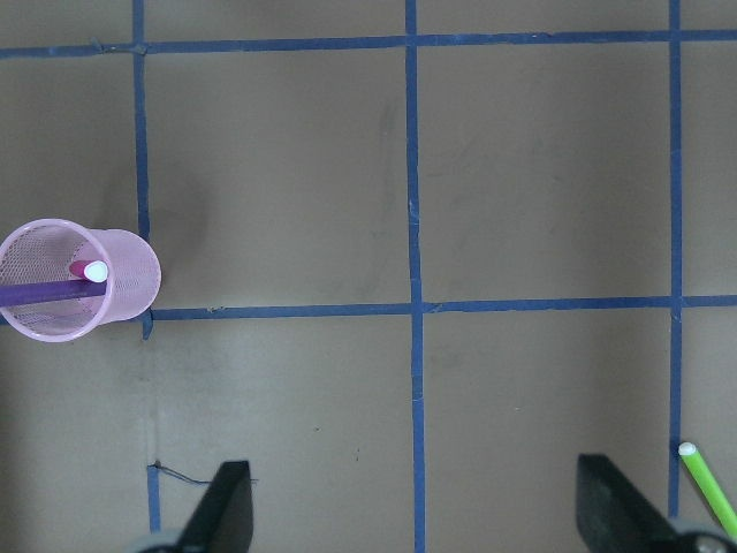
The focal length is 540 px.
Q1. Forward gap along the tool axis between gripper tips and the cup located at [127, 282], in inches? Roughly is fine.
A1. About 10 inches, forward only.

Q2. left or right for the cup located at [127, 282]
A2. Left for the cup located at [127, 282].

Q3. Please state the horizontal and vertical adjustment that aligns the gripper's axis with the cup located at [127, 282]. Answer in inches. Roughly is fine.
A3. Go 8 inches to the left and 1 inch up.

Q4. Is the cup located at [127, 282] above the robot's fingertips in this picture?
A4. Yes.

